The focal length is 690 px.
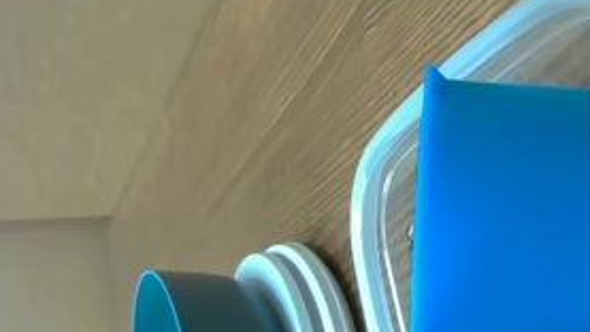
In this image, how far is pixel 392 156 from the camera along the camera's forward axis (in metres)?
0.24

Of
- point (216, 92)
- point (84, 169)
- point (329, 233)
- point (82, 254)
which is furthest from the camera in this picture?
point (82, 254)

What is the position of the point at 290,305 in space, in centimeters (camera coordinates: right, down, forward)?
(-0.1, 8.3, 41.4)

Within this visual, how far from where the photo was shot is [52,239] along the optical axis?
4.092 ft

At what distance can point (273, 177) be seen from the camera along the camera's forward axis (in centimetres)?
53.3

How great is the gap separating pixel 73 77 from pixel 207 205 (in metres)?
0.20

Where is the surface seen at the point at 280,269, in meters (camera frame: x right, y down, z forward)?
(-0.007, 0.064, 0.437)

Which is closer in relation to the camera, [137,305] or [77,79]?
[137,305]

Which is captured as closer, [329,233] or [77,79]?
[329,233]

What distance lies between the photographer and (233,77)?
616mm

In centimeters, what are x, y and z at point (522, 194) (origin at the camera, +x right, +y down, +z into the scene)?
(3.4, 0.4, 10.0)

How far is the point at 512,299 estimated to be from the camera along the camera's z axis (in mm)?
94

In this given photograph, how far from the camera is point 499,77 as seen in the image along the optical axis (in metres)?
0.19

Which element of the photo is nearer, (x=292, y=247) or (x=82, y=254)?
(x=292, y=247)

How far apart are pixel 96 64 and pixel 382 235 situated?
558 mm

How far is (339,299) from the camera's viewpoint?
416mm

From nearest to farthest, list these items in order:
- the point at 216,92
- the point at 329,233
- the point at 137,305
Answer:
the point at 329,233 → the point at 137,305 → the point at 216,92

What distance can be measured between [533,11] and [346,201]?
266mm

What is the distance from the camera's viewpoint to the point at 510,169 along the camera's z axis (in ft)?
0.34

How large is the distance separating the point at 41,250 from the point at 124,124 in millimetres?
446

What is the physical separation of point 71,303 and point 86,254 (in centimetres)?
8.5

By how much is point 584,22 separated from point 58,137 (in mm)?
817

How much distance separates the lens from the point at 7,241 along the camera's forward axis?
1221 millimetres
